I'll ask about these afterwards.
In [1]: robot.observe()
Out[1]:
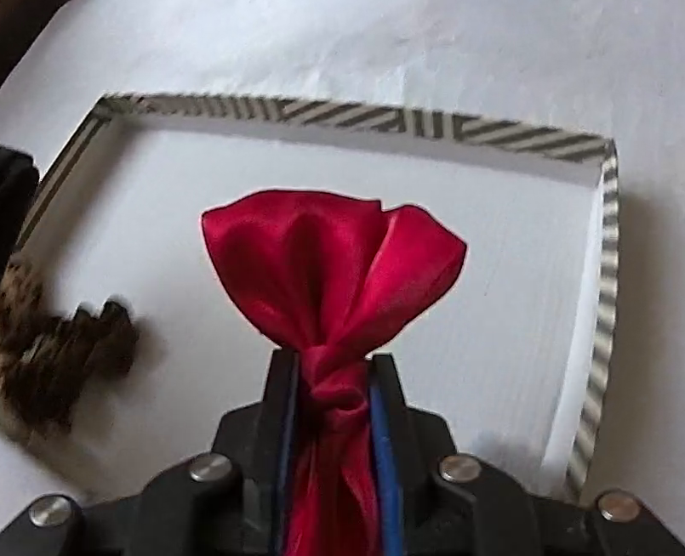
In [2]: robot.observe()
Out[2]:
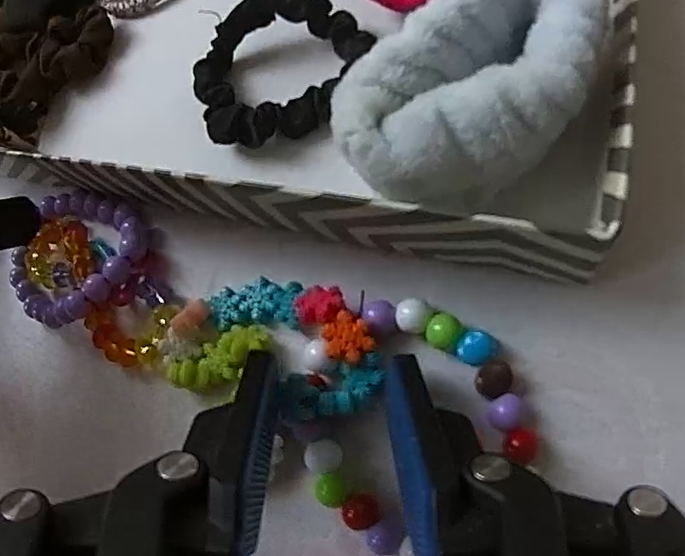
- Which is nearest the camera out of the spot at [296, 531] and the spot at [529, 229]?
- the spot at [529, 229]
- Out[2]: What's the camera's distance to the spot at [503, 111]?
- 10.2 centimetres
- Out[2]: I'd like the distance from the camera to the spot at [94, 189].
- 17.0 centimetres
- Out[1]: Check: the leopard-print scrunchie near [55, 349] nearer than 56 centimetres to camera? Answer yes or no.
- yes
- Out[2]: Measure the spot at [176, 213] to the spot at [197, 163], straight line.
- 2.0 centimetres
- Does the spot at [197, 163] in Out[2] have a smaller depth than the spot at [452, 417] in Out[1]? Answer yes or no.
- yes
